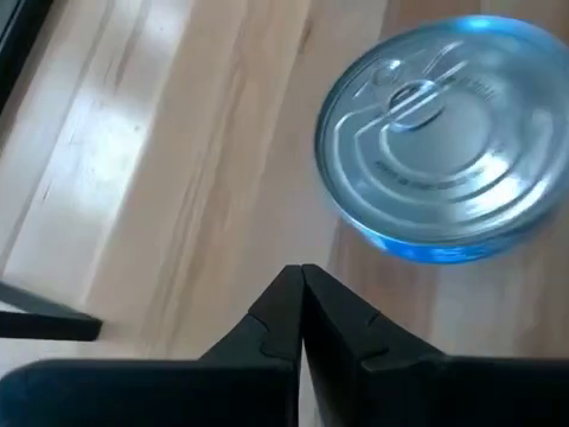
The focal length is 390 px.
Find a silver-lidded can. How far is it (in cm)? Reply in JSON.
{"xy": [458, 135], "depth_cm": 12.5}
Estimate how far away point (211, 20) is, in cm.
24.8
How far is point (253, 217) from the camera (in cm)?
18.7
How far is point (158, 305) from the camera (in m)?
0.194
